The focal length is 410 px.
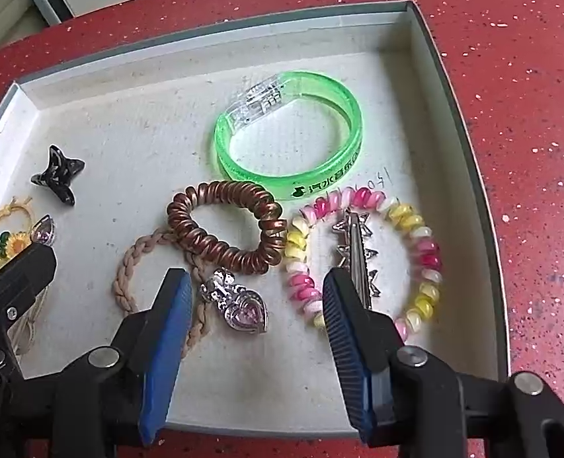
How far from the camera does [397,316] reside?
15.6 cm

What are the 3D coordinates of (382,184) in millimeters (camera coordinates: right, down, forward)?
(47, -20, 186)

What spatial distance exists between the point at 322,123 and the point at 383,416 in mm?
166

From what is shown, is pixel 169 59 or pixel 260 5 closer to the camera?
pixel 169 59

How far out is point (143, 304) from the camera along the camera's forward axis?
0.182 m

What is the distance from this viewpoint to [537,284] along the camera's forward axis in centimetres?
15.3

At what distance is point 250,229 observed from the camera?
0.187m

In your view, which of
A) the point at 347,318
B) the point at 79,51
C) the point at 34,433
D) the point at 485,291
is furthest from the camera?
the point at 79,51

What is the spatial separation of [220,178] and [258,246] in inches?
2.07

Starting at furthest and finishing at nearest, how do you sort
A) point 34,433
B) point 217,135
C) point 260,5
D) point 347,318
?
point 260,5 > point 217,135 > point 347,318 > point 34,433

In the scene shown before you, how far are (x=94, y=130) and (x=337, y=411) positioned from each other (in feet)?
0.737

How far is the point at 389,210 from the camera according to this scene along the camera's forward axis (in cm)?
17.3

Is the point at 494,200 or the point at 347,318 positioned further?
the point at 494,200

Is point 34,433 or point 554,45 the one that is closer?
point 34,433

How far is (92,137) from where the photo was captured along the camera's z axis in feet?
0.804

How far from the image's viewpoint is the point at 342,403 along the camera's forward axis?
14.8cm

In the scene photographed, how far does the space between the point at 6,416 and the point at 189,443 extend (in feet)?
0.355

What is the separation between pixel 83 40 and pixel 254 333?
323 millimetres

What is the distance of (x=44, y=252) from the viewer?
145 mm

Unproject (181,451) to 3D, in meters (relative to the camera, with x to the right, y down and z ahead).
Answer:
(-0.041, 0.097, 0.152)

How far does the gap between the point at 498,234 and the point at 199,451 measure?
0.160 metres

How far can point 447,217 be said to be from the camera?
6.64 inches

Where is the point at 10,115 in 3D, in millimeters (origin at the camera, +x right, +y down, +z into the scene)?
(-205, -81, 249)
